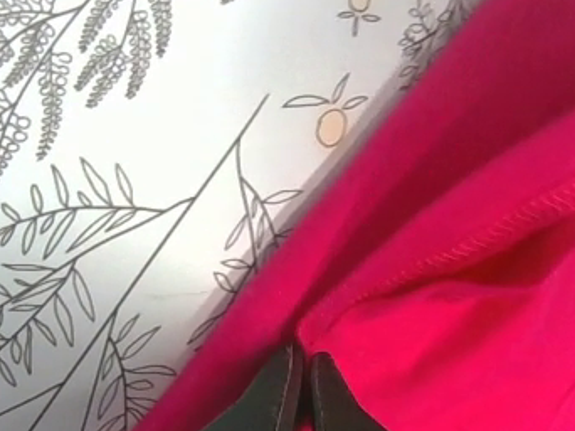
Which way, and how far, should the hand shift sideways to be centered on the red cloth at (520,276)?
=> Close to 2.3 in to the right.
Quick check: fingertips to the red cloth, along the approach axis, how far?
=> Approx. 1.2 in.
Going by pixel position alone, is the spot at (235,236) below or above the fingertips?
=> The spot at (235,236) appears above the fingertips in the 2D image.
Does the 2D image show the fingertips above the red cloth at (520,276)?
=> No.
